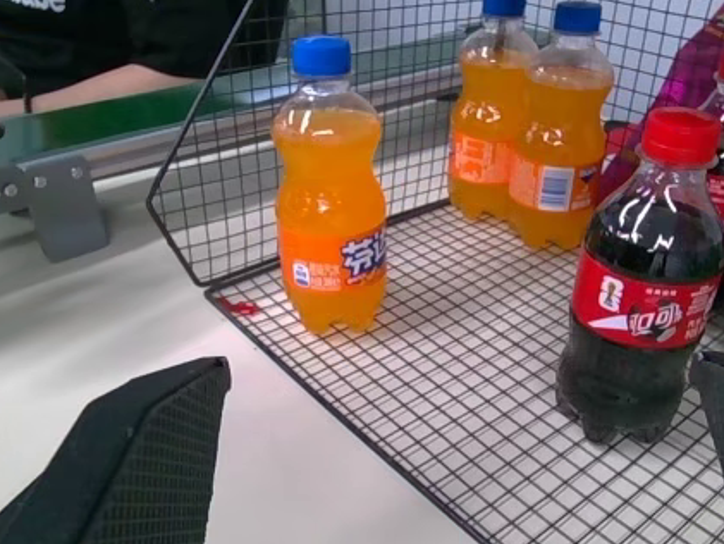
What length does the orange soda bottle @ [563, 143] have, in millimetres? 156 millimetres
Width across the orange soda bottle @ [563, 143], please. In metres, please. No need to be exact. 0.05 metres
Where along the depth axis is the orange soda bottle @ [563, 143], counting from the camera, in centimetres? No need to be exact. 44 centimetres
